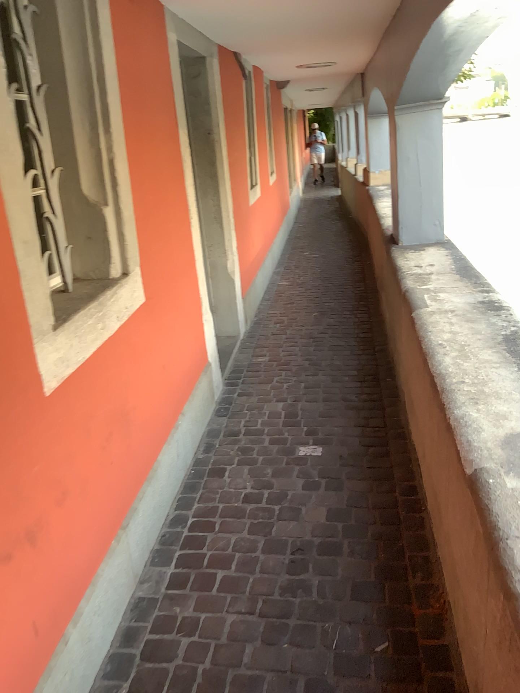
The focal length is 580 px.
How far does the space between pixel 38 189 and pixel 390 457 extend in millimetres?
1788

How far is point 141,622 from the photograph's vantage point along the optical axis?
5.89ft

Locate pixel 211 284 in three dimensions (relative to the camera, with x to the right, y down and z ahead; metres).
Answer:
(-0.31, -0.38, 3.62)

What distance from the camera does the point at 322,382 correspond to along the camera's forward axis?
3434 millimetres

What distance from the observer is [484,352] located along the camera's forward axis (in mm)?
2041

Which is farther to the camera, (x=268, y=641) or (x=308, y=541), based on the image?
(x=308, y=541)

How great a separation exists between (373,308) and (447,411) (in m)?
2.34

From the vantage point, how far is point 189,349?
2879 millimetres

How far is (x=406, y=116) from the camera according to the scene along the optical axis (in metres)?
3.63

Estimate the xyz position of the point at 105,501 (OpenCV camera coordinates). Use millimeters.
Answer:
(-479, 482, 1780)

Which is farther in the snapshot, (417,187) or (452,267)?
(417,187)

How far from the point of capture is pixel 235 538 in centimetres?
214

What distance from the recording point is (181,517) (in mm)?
2307

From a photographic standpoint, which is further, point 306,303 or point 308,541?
point 306,303

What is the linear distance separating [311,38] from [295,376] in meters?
2.21

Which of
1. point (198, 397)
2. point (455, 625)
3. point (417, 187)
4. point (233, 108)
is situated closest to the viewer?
point (455, 625)

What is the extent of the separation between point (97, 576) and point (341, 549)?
836mm

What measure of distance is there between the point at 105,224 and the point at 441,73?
74.1 inches

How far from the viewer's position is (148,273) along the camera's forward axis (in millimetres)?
2328

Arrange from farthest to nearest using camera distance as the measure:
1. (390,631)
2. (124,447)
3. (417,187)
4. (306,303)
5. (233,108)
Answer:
(306,303), (233,108), (417,187), (124,447), (390,631)

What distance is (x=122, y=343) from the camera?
2.03 meters

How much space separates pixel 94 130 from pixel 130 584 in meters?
1.51

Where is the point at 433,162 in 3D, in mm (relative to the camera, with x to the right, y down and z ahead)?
(1107, -1170, 3711)
